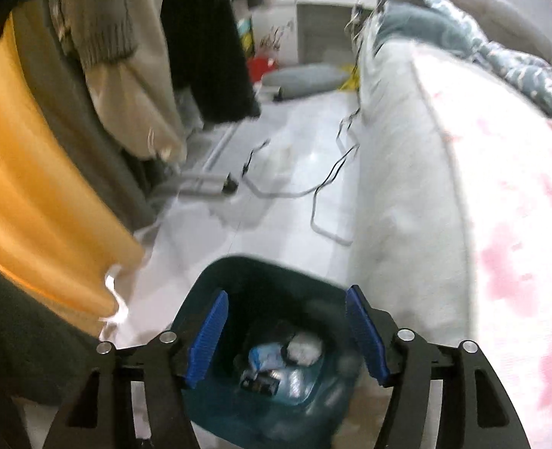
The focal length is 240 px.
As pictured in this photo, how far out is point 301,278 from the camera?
0.275m

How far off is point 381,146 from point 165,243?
630 mm

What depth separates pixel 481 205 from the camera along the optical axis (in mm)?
129

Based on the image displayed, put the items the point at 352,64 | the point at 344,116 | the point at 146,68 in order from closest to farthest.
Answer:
the point at 146,68, the point at 344,116, the point at 352,64

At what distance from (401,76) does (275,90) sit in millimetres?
852

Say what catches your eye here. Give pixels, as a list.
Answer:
- dark bin (218, 285)

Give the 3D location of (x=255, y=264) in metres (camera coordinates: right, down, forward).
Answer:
(-0.026, 0.050, 0.294)

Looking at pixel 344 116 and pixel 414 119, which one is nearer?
pixel 414 119

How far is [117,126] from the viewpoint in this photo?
38.2 centimetres

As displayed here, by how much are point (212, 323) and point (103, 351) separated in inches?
1.85

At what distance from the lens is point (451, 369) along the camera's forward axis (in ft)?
0.173

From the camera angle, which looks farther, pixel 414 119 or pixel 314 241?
pixel 314 241

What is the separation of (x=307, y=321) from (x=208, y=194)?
1.696ft

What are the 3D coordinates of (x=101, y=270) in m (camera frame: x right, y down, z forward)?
(-0.543, 0.138, 0.570)

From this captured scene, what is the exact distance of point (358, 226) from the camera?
43.6 cm

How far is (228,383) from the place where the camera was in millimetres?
404

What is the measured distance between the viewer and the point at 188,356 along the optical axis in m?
0.065

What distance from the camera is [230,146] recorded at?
0.891 m
